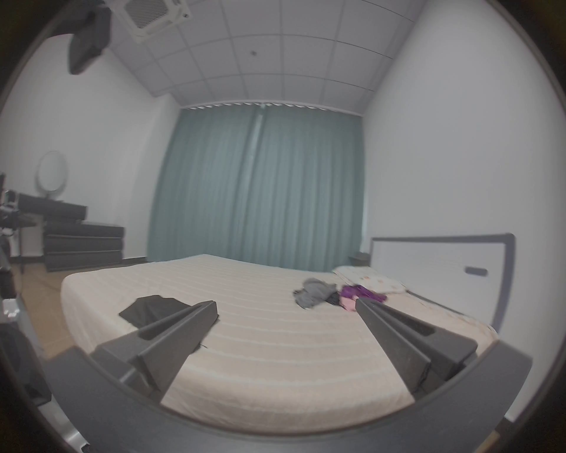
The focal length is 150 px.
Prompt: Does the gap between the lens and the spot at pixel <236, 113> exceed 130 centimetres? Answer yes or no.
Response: yes

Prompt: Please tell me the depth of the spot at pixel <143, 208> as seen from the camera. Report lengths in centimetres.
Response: ~187.4 centimetres

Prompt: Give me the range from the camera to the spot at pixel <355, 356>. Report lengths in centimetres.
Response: ~35.4 centimetres

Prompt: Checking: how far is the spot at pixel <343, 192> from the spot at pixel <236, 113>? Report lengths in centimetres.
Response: ~214.1 centimetres

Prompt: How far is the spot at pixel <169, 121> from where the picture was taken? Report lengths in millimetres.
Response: ~1973 millimetres

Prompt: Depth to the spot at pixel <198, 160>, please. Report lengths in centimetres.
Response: ~208.8 centimetres

